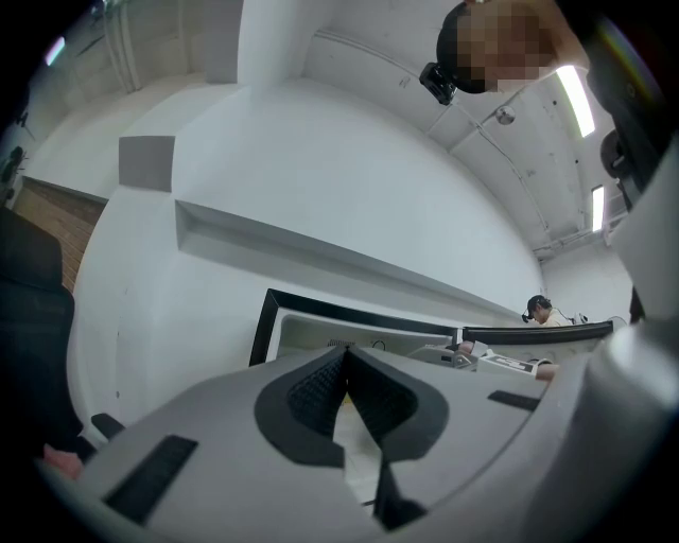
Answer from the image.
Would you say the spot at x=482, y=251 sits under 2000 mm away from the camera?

yep

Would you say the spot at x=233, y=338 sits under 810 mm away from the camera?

yep

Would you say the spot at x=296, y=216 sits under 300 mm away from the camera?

nope

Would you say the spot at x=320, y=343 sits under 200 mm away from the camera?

nope

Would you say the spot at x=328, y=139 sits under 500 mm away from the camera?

nope

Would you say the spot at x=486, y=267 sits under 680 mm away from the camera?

nope

